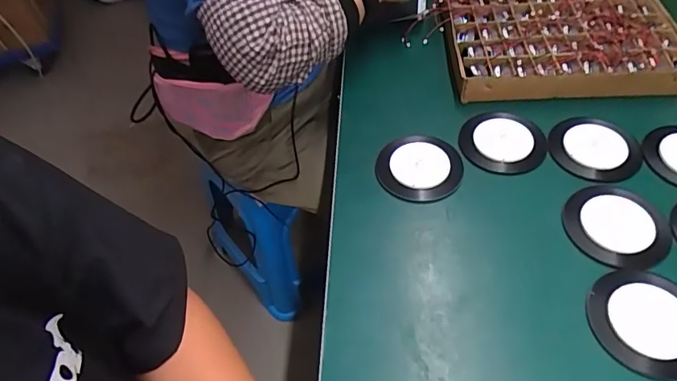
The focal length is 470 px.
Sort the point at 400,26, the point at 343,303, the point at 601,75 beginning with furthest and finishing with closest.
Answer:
the point at 400,26 > the point at 601,75 > the point at 343,303

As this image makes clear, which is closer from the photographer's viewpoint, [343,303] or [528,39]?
[343,303]

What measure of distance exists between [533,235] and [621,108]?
257 mm

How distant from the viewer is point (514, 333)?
1.388 ft

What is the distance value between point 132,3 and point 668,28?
91.82 inches

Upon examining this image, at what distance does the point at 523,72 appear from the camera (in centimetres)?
59.6

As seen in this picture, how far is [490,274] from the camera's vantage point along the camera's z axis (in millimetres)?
461

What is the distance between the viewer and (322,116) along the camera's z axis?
860mm

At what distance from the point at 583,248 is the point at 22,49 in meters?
2.04

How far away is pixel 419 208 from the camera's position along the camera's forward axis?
523mm

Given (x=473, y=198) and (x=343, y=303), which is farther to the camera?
(x=473, y=198)

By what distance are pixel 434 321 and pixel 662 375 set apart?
0.632 feet

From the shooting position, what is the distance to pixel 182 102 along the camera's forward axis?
2.470 feet

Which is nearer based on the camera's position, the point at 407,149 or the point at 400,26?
the point at 407,149

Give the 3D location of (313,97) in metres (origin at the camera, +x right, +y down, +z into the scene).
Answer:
(-0.045, -0.169, 0.848)

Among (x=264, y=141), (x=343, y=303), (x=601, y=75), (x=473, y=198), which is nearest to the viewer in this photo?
(x=343, y=303)

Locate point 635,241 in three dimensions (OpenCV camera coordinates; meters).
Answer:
(0.299, 0.051, 0.469)

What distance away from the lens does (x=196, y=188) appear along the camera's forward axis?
1.93m

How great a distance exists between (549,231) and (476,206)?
0.08 metres

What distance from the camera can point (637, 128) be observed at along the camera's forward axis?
61.1 cm

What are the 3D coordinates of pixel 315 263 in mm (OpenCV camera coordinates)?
(-52, 165, 1054)

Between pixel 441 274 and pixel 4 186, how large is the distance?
0.37 m

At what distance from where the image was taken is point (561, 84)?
592 millimetres
